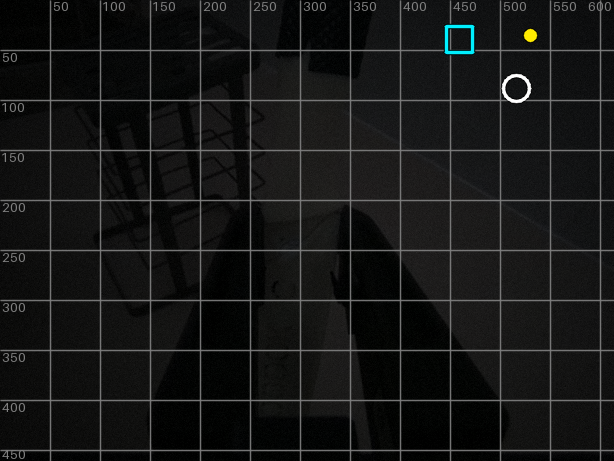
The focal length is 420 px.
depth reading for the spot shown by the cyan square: 525 millimetres.
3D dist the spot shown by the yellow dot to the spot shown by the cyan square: 83 millimetres.
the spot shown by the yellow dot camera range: 466 millimetres.
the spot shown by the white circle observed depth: 497 millimetres.
